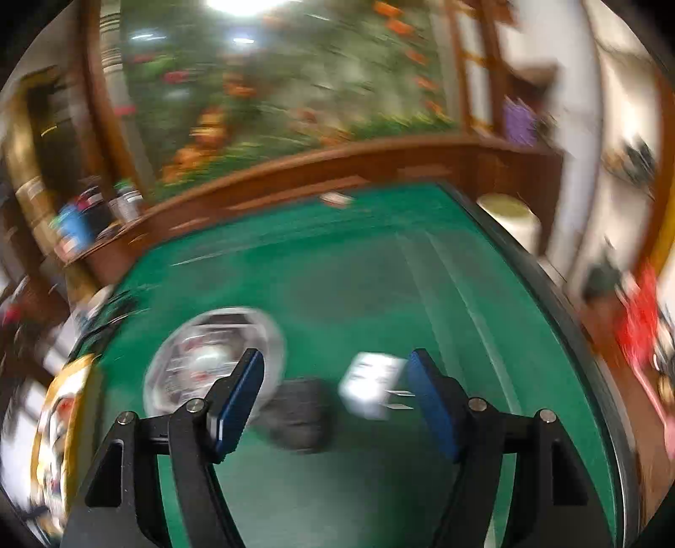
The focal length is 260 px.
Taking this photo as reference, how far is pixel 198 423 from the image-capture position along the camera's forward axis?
0.062 meters

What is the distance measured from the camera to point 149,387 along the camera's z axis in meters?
0.255

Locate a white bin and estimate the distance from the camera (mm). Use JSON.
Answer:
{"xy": [513, 217], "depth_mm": 866}

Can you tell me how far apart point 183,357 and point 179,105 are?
1310mm

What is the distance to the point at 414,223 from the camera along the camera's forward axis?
16.47 inches

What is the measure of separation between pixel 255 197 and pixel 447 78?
1.146m

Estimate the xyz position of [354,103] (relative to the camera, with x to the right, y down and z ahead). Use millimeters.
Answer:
(84, -856, 1015)

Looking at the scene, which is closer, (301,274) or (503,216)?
(301,274)

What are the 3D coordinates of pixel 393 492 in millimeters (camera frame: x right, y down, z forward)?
(43, 156, 144)

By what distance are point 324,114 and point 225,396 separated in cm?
128.4

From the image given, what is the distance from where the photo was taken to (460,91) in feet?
2.918

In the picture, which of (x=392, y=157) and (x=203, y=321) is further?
(x=392, y=157)

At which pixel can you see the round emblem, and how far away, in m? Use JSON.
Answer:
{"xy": [211, 363], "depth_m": 0.273}

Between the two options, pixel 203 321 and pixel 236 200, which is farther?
pixel 236 200

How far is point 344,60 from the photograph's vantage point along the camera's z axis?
2.861ft

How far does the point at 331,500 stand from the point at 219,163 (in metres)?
1.392

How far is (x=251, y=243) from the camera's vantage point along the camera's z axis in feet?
1.569

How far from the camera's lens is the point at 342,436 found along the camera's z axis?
19.0 centimetres

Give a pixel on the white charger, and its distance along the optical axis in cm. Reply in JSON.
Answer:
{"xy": [371, 390], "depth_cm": 17.6}

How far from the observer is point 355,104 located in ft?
3.344
